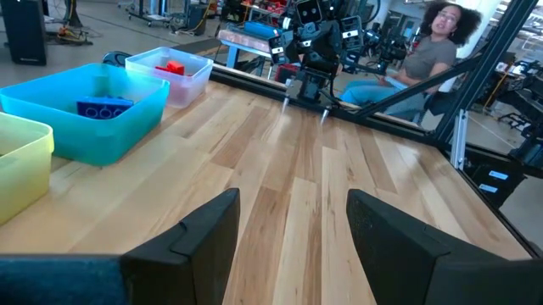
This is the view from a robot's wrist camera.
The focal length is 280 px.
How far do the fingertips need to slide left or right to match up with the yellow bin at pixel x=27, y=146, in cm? The left/right displacement of the yellow bin at pixel x=27, y=146 relative to the tool tip is 21.6 centimeters to the left.
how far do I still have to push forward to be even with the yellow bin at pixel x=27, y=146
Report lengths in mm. Looking down the gripper's axis, the fingertips are behind the yellow bin at pixel x=27, y=146 by 118 millimeters.
